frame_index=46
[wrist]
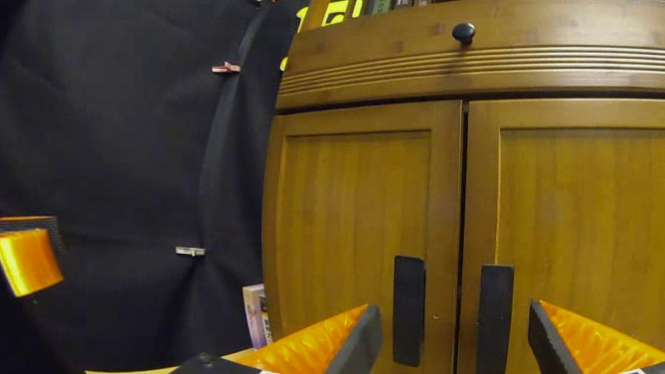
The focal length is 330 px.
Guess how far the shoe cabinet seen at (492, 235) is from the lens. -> 26.8cm
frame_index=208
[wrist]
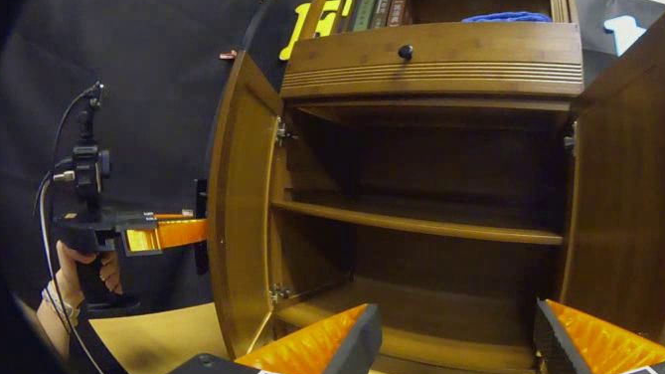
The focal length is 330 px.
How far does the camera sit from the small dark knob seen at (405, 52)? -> 47.0cm
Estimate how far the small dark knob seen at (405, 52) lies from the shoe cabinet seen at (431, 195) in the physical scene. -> 44.5cm
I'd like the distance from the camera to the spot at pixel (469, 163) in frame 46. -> 28.6cm
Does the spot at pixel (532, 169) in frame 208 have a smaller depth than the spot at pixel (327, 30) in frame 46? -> Nope
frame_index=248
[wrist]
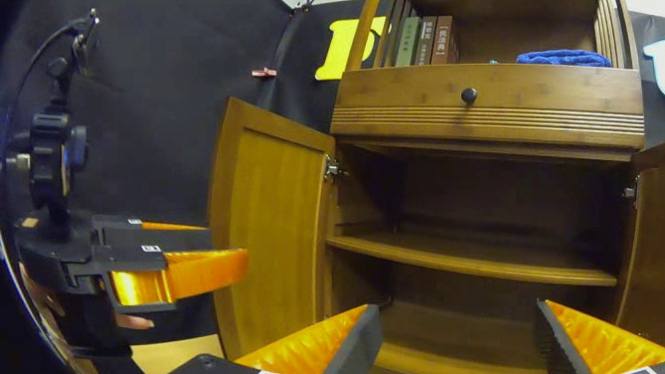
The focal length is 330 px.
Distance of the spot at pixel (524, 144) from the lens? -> 40.7cm
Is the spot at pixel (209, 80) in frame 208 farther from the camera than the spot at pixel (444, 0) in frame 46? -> Yep
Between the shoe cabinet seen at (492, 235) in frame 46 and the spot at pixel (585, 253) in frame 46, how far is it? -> 9.2cm
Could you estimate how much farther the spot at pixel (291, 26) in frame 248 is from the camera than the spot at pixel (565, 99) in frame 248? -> 90.4cm
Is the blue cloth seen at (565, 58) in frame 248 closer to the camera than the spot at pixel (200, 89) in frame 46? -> Yep
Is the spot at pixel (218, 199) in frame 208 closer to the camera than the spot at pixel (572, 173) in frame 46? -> Nope
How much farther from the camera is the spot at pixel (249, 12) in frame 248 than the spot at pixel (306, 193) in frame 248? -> 51.2cm
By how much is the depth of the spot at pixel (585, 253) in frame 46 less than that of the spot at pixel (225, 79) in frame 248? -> 86.8cm
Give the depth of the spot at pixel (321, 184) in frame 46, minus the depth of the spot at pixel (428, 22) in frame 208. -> -47.6cm
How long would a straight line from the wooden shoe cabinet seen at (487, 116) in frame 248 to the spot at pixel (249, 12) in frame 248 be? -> 110.1cm
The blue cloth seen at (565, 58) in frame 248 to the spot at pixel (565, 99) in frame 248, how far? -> 15.4cm
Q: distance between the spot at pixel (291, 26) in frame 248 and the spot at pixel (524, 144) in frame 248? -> 123.2cm
